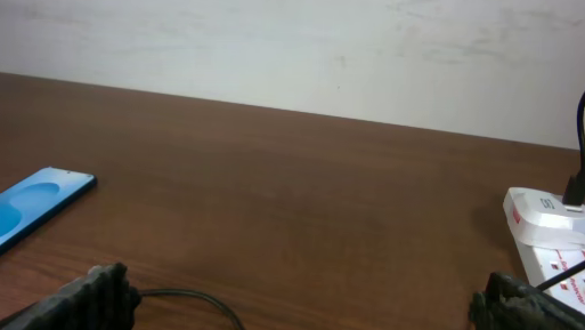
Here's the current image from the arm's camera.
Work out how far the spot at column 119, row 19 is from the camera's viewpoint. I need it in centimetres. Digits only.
64.2

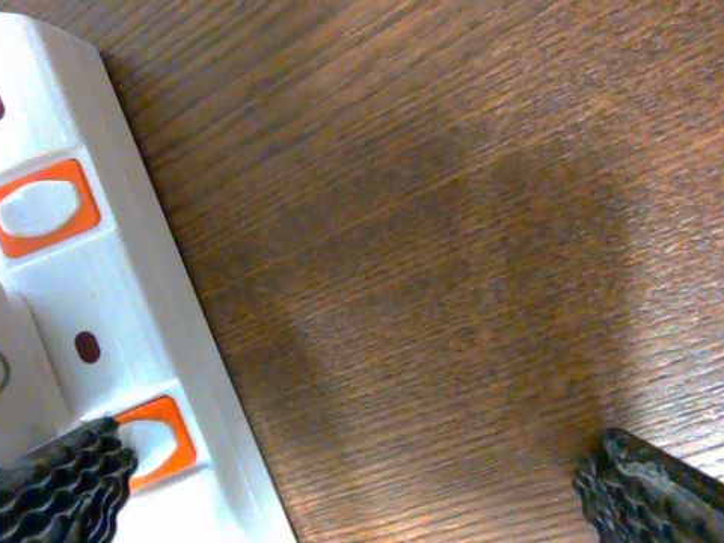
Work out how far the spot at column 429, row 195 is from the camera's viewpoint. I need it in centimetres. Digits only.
10.5

